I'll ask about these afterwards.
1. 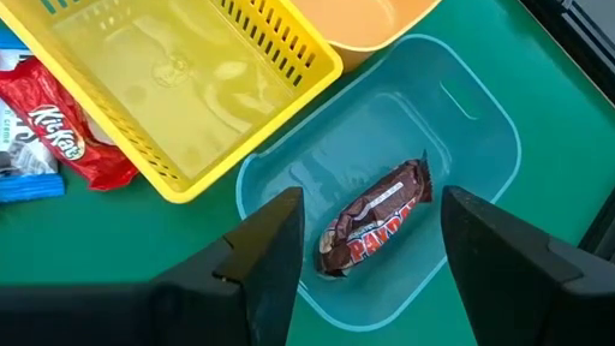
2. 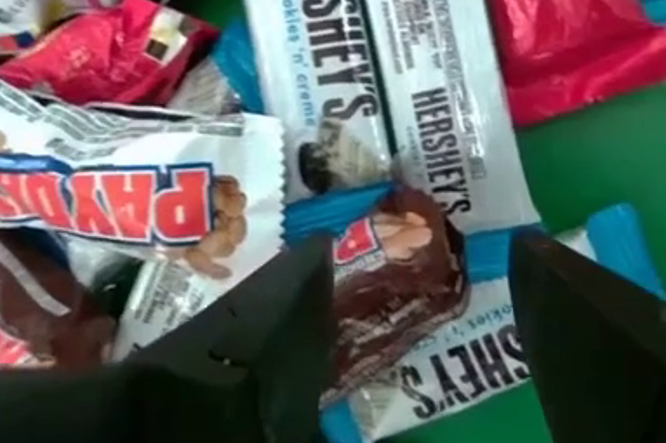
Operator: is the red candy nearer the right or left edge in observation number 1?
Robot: left
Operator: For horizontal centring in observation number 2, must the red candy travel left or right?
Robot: left
